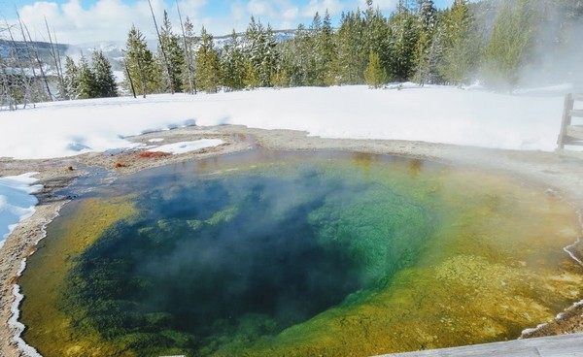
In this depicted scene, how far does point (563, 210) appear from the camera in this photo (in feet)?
26.8

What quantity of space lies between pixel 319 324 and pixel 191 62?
5251 centimetres

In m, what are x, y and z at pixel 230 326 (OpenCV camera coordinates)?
(-1.08, 2.64, 5.89)

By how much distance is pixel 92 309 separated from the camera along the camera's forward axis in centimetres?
600

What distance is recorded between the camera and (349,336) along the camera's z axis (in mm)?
4992

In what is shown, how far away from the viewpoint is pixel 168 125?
2294 cm

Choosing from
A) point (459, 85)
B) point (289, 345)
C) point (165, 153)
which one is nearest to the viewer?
point (289, 345)

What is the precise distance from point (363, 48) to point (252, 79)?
1814 cm

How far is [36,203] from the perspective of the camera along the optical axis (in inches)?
422

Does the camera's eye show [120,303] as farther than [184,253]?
No

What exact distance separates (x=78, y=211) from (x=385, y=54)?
48.9m

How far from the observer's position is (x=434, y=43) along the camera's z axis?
4594cm

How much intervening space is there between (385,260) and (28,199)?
11312 mm

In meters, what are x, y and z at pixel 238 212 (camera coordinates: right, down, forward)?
(-1.64, 1.07, 10.27)

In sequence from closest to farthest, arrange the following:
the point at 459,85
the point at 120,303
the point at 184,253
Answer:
the point at 120,303, the point at 184,253, the point at 459,85

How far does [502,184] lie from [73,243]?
1224 centimetres

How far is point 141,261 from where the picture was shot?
7.91m

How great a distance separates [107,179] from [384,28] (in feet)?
155

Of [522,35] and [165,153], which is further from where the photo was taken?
[522,35]

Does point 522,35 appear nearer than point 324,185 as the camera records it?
No

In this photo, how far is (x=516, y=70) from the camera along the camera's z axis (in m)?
25.3

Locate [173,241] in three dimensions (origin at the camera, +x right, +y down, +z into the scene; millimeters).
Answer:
(-3164, 1680, 8859)

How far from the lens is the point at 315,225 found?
374 inches
